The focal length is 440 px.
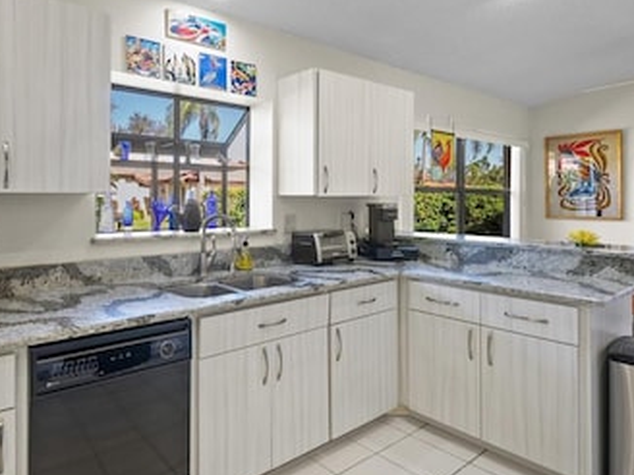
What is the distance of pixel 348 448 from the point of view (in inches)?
106

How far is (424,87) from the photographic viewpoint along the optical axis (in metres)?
4.44

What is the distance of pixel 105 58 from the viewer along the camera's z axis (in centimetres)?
178

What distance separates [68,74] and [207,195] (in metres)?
1.31

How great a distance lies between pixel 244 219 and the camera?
3.10 meters

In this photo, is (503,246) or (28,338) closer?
(28,338)

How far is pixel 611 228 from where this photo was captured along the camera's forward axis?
587 centimetres

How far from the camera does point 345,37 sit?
3321 millimetres

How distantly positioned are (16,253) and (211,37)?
5.55 feet

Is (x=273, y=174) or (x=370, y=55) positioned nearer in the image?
(x=273, y=174)

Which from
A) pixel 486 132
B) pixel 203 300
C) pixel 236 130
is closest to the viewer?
pixel 203 300

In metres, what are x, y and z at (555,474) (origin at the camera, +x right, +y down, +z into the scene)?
(1.06, 1.12, 2.62)

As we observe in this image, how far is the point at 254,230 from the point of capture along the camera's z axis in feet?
9.72

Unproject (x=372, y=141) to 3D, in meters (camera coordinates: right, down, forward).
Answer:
(0.33, -0.70, 3.32)

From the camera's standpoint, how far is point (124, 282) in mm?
2217

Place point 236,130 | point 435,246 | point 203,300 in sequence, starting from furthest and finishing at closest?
point 435,246 → point 236,130 → point 203,300

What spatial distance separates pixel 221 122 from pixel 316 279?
4.03 feet

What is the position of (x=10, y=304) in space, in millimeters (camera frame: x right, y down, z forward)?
(-1309, 294, 1657)

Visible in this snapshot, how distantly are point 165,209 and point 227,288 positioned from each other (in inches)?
25.5

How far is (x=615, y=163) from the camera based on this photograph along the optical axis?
18.9 feet

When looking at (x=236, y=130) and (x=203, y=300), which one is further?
(x=236, y=130)

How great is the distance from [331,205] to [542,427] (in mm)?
1788

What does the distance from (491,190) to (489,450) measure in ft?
11.5
